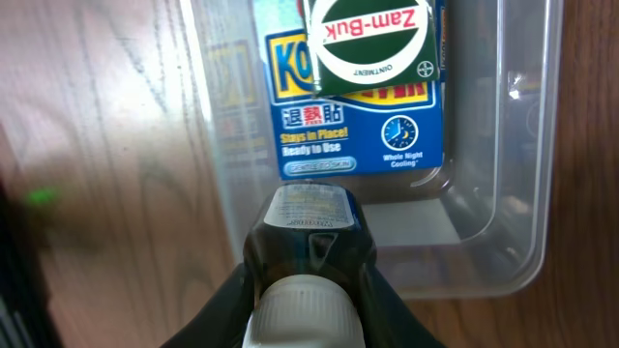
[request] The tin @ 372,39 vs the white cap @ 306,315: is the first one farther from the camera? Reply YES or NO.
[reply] YES
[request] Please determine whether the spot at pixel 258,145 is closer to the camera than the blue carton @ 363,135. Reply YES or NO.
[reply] NO
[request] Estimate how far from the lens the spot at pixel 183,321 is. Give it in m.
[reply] approx. 0.302 meters
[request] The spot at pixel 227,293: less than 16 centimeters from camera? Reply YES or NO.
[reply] YES
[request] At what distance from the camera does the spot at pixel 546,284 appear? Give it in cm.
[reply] approx. 23.0 centimeters
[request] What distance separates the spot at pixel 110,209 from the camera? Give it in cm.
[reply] approx. 28.0 centimeters
